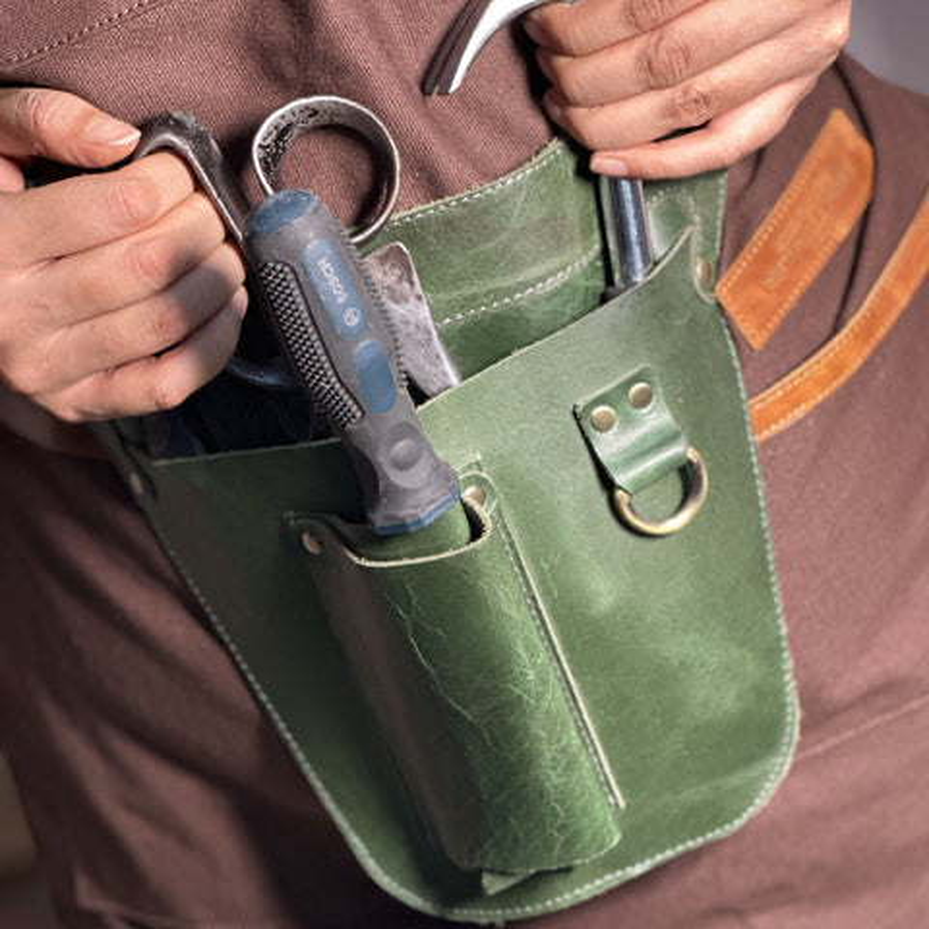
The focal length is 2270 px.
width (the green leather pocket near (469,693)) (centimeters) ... 6.2
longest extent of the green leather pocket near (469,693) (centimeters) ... 13.1
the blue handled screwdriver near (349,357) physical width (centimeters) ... 2.8
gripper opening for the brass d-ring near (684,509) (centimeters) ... 3.0
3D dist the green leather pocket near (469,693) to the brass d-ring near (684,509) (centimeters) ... 9.4
